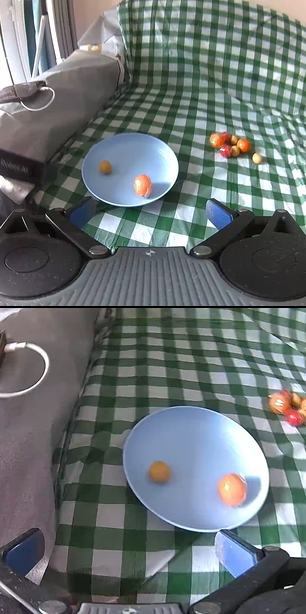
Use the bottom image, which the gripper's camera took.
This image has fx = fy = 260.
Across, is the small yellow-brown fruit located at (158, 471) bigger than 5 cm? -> no
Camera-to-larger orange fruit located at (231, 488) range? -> 29.9 cm
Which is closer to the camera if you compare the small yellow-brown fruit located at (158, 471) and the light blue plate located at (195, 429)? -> the small yellow-brown fruit
